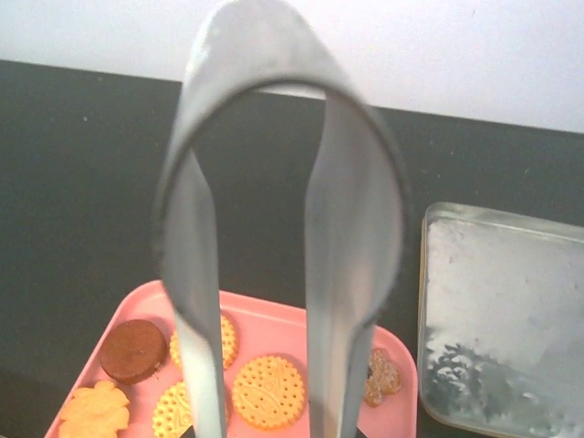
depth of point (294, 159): 0.428 metres
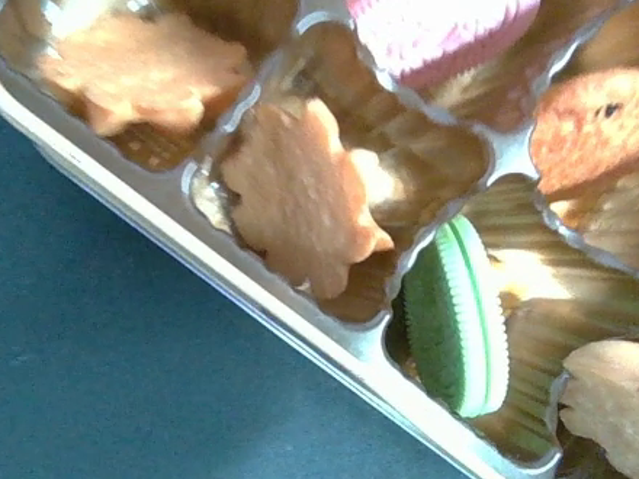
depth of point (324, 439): 0.164 metres
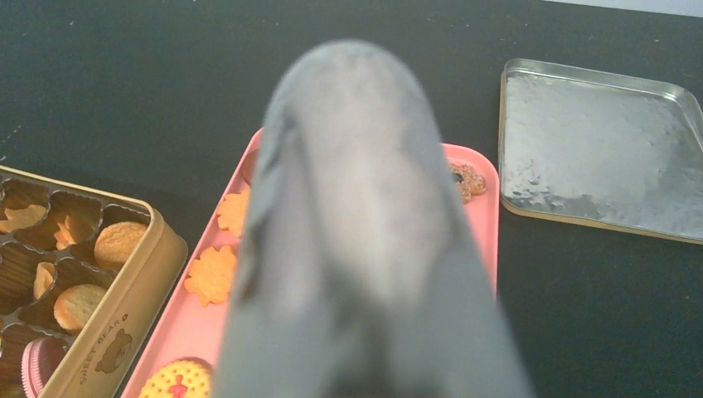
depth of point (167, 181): 0.318 metres
